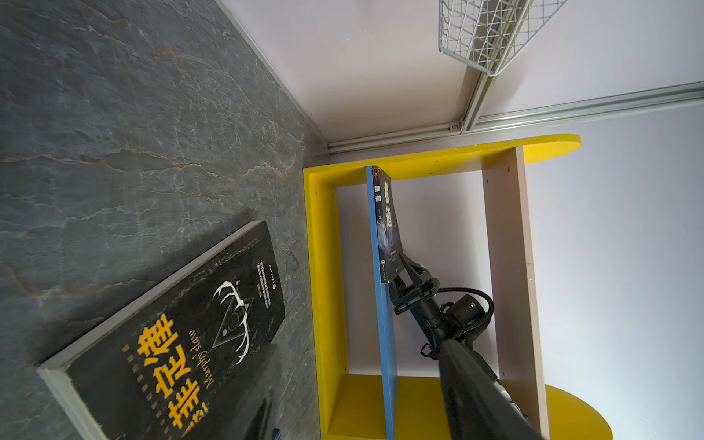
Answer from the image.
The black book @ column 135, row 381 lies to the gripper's left.
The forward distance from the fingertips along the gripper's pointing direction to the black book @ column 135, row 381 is 0.043 meters.
